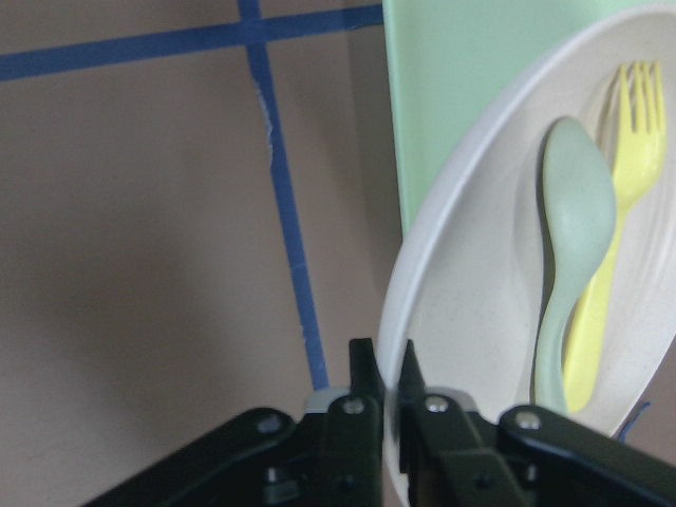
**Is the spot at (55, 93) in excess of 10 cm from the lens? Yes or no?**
yes

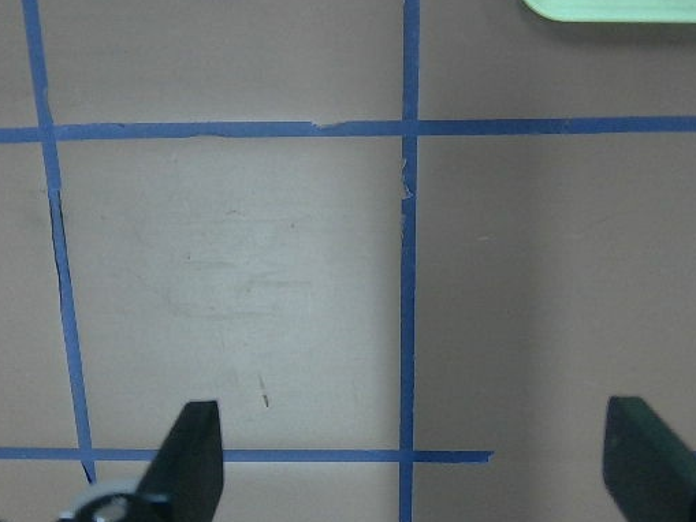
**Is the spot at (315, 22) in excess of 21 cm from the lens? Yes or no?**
yes

